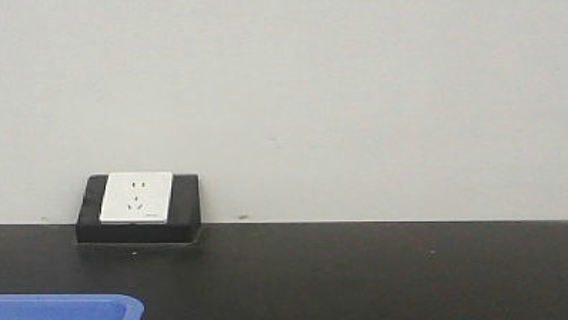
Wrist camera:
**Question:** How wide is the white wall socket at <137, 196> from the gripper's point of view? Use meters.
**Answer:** For the white wall socket at <137, 196>, the width is 0.086 m.

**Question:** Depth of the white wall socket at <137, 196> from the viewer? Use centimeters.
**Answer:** The camera is separated from the white wall socket at <137, 196> by 90.1 cm.

